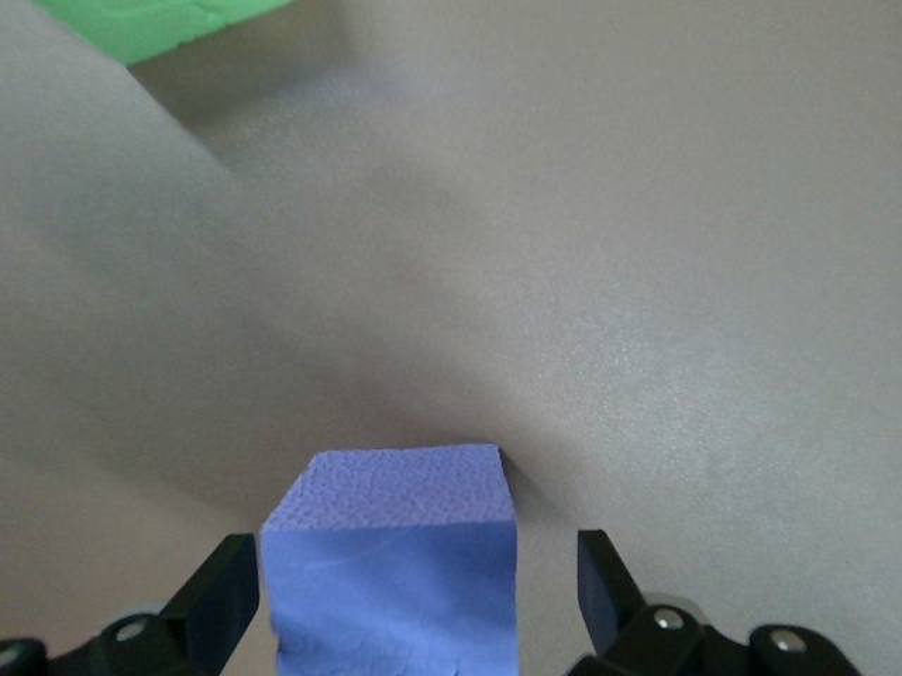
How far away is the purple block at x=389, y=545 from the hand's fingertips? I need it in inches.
1.7 inches
